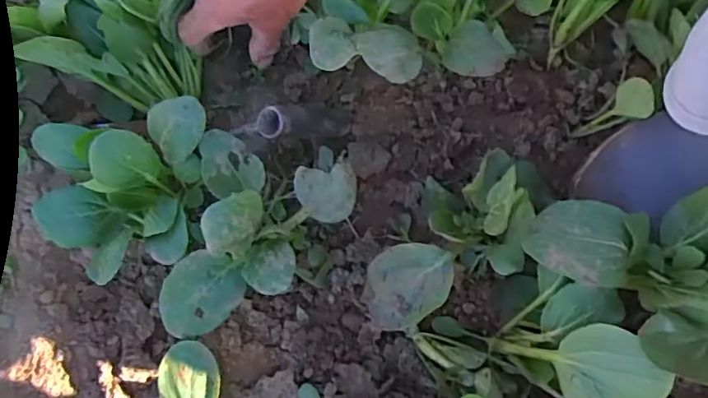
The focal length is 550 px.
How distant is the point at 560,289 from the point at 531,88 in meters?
0.19

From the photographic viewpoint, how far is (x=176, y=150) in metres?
0.39

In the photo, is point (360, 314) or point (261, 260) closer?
point (261, 260)

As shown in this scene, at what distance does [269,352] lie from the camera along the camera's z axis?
1.443 ft

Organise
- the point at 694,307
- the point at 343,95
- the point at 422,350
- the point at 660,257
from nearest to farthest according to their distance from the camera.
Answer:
the point at 694,307
the point at 660,257
the point at 422,350
the point at 343,95

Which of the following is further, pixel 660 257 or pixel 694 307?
pixel 660 257

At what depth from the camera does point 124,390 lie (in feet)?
1.43

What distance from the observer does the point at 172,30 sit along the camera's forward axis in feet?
1.40

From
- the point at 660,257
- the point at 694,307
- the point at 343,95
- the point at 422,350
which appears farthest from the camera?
the point at 343,95

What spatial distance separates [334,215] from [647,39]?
29.4cm

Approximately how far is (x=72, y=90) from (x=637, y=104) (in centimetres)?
47.4

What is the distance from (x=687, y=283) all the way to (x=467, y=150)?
191 millimetres

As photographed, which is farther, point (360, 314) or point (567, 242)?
point (360, 314)

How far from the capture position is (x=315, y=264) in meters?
0.45

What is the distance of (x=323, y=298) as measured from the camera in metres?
0.45

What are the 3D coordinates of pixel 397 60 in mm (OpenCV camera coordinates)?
(32, -102, 401)

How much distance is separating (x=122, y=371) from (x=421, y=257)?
25.8cm

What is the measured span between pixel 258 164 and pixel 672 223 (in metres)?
0.30

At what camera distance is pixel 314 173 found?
0.40 m

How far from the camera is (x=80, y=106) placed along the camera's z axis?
496 mm

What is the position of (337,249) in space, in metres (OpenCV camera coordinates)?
(-0.014, 0.042, 0.455)

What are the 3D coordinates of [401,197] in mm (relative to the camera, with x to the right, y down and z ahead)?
(40, -1, 464)

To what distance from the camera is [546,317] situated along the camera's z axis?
1.242ft
